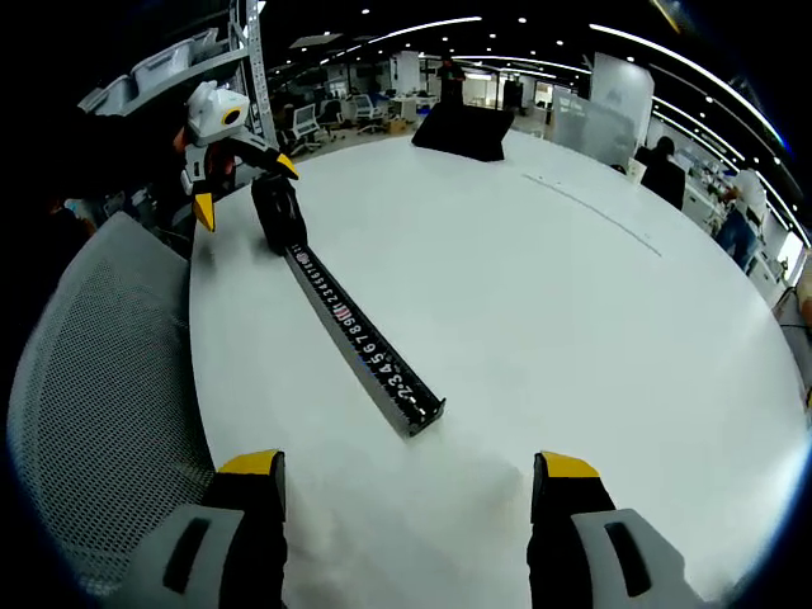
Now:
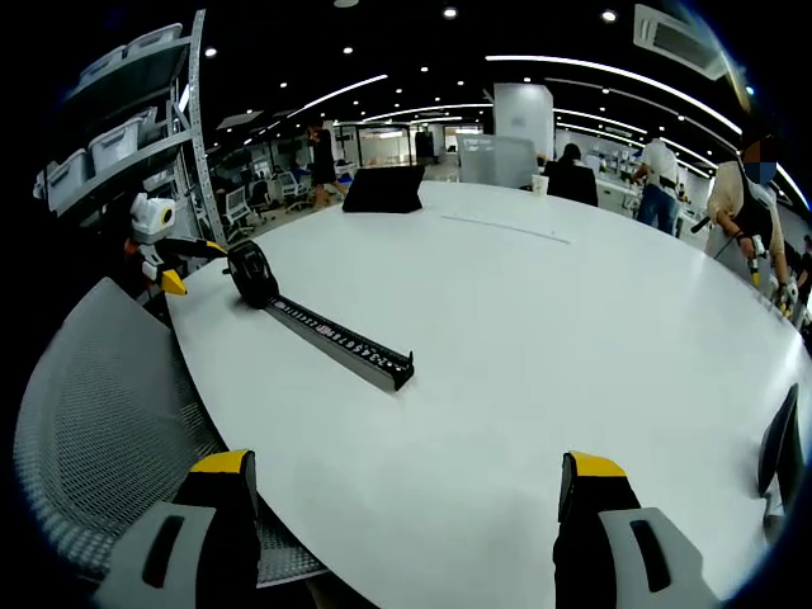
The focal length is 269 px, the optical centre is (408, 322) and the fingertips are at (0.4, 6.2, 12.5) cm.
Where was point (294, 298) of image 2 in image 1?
[321, 252]
